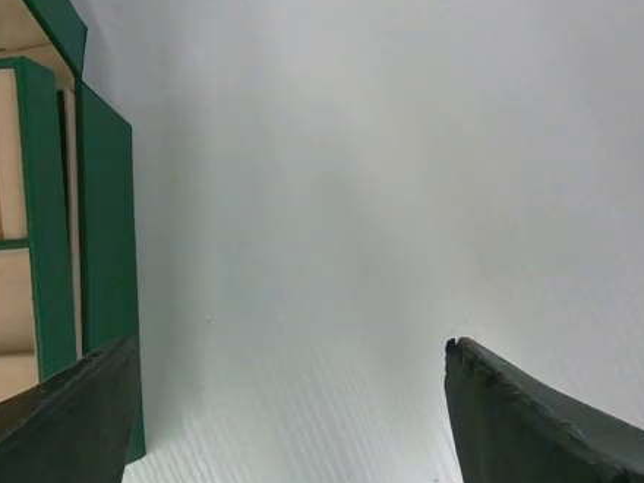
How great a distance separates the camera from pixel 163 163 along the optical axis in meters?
0.328

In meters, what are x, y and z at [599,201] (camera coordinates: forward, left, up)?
(0.305, -0.131, 0.019)

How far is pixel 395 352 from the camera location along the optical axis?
301 mm

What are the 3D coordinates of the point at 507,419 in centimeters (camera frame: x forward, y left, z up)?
(10.5, -3.1, -3.0)

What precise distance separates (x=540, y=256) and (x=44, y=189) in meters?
0.220

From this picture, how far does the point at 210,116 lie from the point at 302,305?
11.0 centimetres

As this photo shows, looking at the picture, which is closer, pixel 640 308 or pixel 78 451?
pixel 78 451

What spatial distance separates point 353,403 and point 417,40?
0.184 meters

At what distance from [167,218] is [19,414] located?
0.772ft

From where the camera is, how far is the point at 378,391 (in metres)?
0.298

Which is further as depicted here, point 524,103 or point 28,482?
point 524,103

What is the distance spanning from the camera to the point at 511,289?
11.87 inches

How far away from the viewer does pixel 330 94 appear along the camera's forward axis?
0.327m

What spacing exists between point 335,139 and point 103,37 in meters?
0.141

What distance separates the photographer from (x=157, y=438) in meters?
0.304

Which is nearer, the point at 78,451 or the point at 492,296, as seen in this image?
the point at 78,451

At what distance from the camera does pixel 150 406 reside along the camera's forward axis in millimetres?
307

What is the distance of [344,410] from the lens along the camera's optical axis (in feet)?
0.979

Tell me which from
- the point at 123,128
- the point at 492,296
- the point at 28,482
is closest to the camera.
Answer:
the point at 28,482

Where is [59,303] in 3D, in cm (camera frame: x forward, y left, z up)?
(22.9, 9.7, -2.3)

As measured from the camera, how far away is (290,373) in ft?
0.996

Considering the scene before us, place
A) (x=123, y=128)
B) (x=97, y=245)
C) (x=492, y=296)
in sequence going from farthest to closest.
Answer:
1. (x=123, y=128)
2. (x=492, y=296)
3. (x=97, y=245)

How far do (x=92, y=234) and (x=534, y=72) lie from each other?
22.4 centimetres
